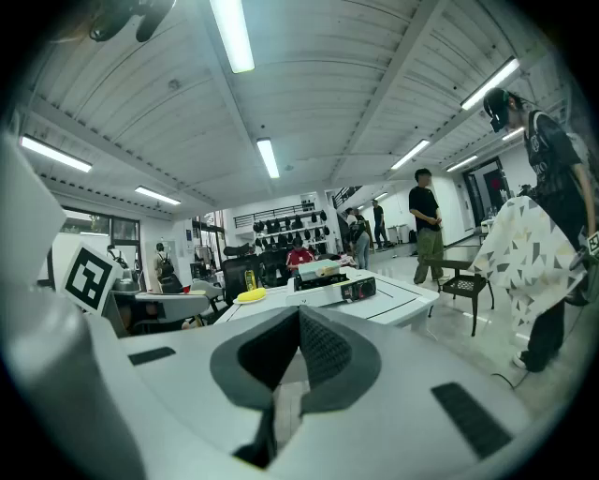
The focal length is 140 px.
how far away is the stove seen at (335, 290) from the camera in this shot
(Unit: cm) Approx. 47.5 cm
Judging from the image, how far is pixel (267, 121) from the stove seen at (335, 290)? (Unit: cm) Approx. 234.8 cm
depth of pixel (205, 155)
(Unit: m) Approx. 2.018 m
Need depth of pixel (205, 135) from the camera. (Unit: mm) Approx. 1608 mm
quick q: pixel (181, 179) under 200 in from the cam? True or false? True
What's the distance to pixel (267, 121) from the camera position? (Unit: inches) Approx. 67.2 in
